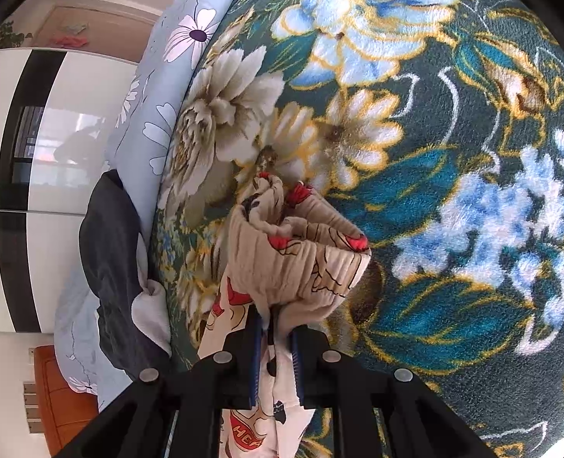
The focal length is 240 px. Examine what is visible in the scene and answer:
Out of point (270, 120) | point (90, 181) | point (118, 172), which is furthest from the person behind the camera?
point (90, 181)

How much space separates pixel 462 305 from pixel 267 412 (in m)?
0.118

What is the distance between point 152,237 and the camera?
36.1 centimetres

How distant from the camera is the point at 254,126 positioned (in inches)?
8.07

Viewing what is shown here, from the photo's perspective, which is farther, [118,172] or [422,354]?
[118,172]

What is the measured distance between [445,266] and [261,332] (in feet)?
0.312

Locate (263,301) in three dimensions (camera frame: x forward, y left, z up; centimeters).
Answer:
(10.6, 0.8, -3.3)

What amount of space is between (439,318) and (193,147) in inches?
12.39

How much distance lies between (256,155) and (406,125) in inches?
4.96

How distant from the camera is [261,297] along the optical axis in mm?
107

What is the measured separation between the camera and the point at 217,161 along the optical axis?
24.1cm

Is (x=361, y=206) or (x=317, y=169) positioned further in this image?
(x=317, y=169)

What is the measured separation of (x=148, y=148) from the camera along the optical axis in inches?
12.41

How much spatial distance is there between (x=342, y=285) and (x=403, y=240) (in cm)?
4.5

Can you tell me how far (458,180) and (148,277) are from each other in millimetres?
423

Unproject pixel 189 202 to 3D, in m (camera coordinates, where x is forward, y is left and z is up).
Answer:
(0.275, 0.113, 0.034)

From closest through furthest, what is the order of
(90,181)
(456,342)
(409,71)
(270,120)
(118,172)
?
1. (456,342)
2. (409,71)
3. (270,120)
4. (118,172)
5. (90,181)

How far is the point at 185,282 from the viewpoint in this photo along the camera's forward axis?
26.9 centimetres

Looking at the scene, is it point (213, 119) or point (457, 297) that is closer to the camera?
point (457, 297)

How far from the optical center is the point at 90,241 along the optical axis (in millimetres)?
404

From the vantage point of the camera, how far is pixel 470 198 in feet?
0.297

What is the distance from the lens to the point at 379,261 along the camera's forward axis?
0.123 meters

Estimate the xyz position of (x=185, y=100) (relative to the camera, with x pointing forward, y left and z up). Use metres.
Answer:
(0.328, 0.154, 0.216)
